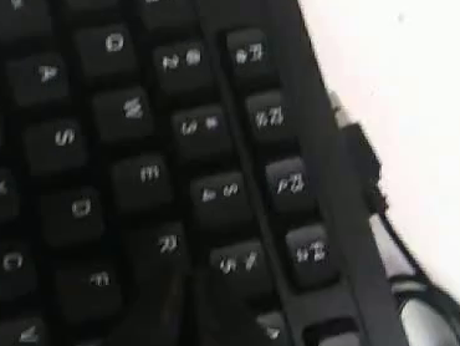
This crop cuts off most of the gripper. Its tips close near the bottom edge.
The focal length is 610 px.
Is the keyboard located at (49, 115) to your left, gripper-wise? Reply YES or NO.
YES
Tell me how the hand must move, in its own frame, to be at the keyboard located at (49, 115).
3.4 centimeters to the left, 3.2 centimeters up, 5.3 centimeters forward
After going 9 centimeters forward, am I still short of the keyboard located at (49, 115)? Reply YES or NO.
NO
